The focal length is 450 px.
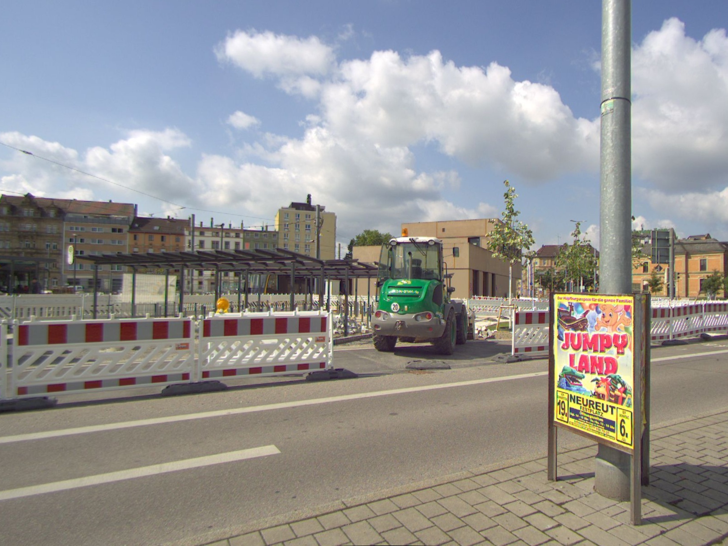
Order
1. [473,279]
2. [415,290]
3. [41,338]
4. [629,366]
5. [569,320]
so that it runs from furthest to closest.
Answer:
[473,279] > [415,290] > [629,366] > [41,338] > [569,320]

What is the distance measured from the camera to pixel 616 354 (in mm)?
9867

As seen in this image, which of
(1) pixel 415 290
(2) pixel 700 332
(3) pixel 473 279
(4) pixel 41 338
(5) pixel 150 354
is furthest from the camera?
(3) pixel 473 279

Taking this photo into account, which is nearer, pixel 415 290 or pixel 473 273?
pixel 415 290

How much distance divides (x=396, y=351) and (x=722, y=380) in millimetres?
6062

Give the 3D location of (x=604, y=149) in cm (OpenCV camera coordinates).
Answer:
(158, -77, 284)

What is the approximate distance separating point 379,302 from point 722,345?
930cm

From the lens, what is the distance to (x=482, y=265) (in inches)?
1340

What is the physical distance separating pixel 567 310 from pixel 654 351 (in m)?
9.34

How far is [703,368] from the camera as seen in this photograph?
25.5 feet

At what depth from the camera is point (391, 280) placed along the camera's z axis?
10.2 metres

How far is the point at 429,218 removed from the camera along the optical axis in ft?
134

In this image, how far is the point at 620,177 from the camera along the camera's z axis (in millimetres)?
2782

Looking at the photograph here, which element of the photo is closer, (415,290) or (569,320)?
(569,320)

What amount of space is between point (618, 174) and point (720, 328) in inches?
651

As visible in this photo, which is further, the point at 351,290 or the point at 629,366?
the point at 351,290

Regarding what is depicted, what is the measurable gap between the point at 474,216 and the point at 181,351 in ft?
104

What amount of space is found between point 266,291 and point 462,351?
60.7 ft

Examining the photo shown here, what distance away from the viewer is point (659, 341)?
12.4 metres

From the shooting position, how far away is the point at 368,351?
10.3m

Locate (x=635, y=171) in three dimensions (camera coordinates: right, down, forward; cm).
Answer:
(177, -63, 281)

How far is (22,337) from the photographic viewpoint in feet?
19.5

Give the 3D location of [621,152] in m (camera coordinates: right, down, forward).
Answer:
(1.67, -0.75, 2.80)
